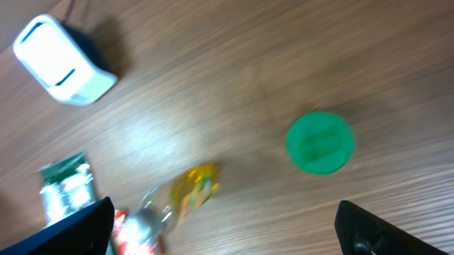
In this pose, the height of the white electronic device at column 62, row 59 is 0.087 meters.
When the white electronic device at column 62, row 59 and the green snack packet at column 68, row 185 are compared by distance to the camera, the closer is the white electronic device.
